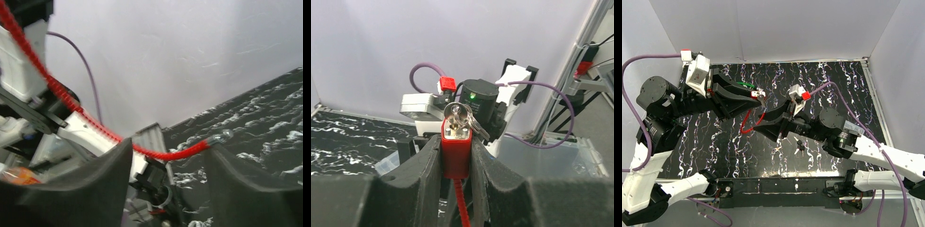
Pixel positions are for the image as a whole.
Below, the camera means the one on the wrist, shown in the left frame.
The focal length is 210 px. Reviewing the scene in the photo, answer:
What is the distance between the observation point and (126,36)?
62.5cm

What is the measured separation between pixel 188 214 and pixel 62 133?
1.137 feet

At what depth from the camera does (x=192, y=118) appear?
75.4 cm

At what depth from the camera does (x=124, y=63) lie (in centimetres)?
67.1

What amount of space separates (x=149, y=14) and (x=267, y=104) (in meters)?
0.47

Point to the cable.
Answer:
(168, 154)

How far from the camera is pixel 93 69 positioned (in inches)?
26.35

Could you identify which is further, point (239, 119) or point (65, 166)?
point (65, 166)

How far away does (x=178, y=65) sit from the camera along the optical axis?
69.3cm

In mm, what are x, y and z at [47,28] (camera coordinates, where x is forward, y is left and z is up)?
(305, 146, 121)

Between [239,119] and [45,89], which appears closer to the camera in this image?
[45,89]

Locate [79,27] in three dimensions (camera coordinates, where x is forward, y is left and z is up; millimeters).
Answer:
(599, 202, 242)

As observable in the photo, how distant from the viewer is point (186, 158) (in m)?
0.63

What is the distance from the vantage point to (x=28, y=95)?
38.5 centimetres

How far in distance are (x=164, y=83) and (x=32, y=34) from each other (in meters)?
0.48

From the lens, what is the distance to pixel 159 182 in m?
0.47

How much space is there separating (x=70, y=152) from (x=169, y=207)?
562 mm

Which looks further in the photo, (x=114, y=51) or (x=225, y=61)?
(x=225, y=61)
